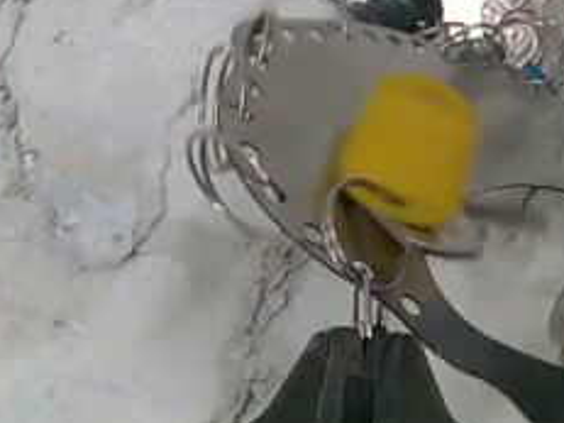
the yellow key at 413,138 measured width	21 millimetres
